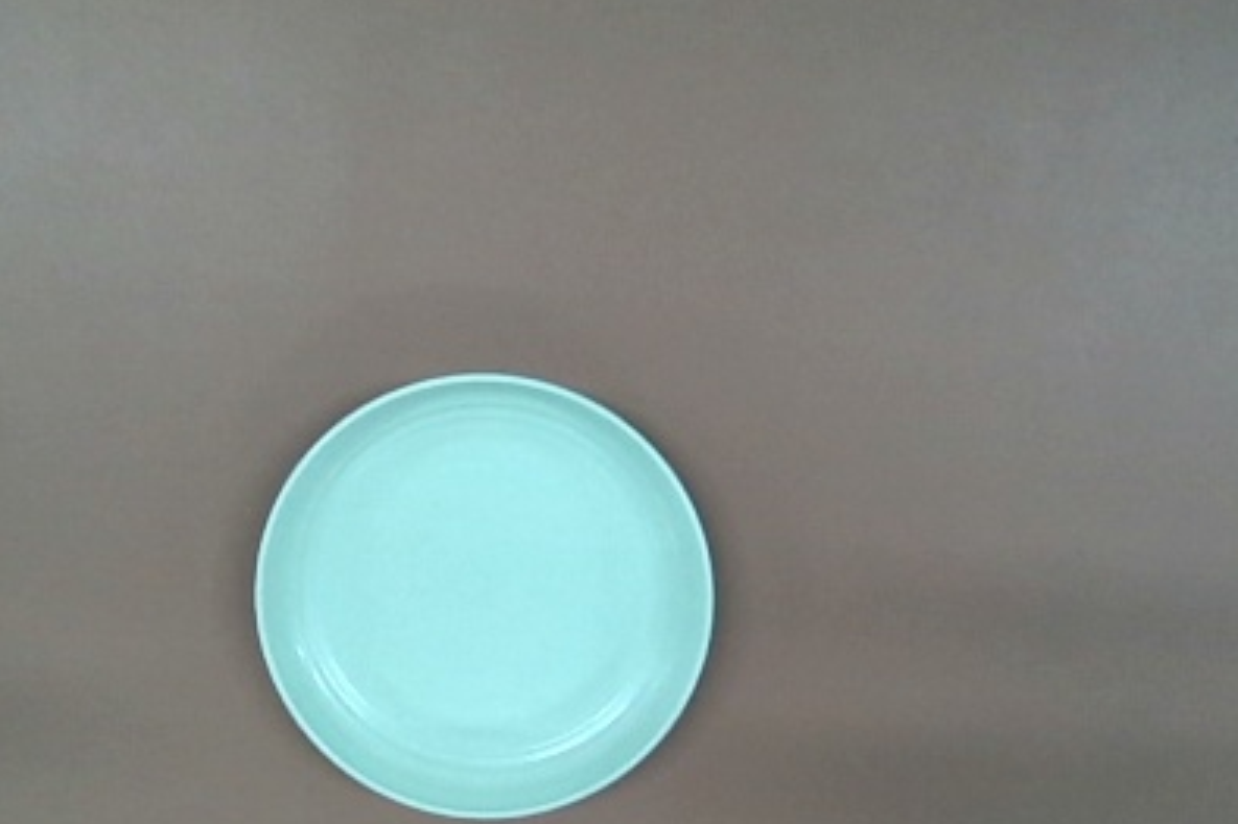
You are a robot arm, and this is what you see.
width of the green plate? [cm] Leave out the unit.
19.9
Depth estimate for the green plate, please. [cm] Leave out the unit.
54.6
